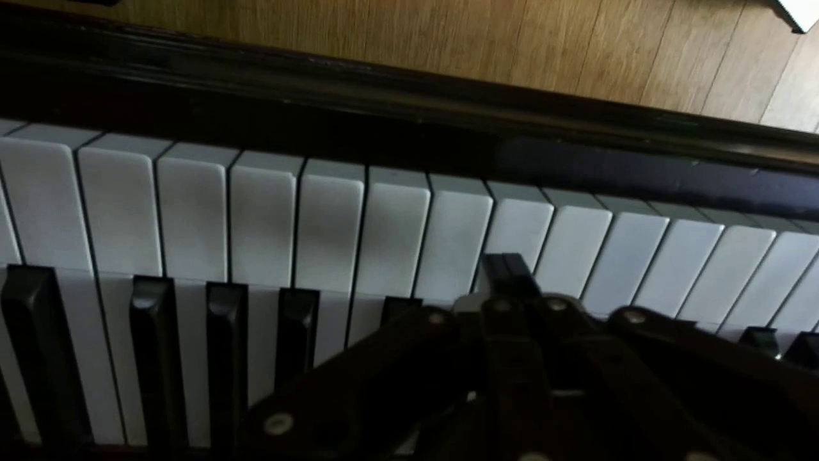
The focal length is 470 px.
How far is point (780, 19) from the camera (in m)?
0.864
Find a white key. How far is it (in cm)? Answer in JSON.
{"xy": [397, 210], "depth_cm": 16.8}
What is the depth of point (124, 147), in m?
0.154
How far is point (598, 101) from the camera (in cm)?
23.0
